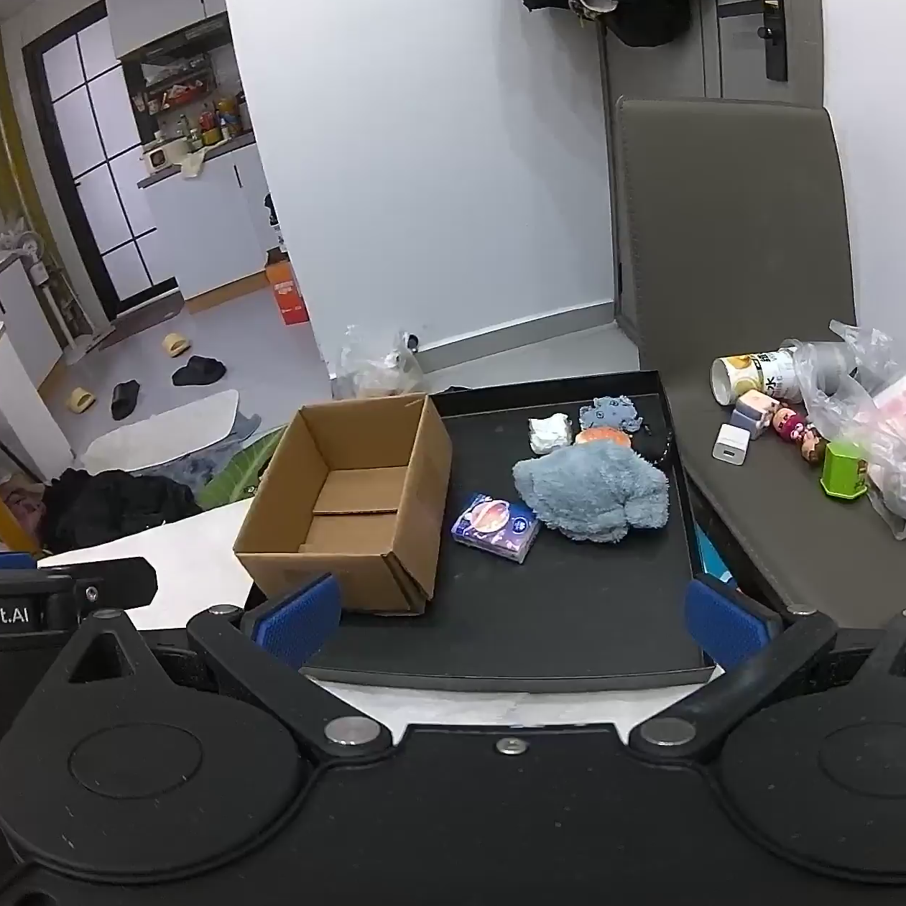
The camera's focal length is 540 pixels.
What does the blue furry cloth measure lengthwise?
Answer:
12.3 centimetres
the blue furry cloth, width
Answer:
8.7 centimetres
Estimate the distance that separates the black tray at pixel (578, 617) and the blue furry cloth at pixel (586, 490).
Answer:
10.7 centimetres
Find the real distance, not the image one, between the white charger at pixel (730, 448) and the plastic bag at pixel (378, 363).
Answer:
104.0 centimetres
